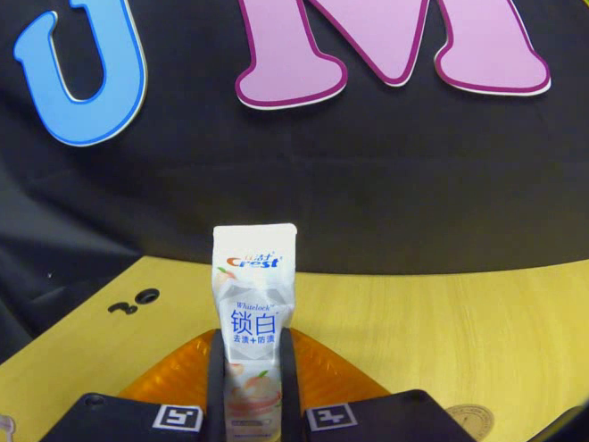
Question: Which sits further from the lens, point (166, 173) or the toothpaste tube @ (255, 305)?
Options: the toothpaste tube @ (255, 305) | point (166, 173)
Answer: point (166, 173)

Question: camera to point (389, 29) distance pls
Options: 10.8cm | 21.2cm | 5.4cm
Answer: 21.2cm

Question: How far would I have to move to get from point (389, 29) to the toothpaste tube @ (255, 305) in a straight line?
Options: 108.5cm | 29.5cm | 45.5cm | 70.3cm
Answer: 29.5cm

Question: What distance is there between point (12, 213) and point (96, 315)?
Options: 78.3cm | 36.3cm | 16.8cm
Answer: 36.3cm

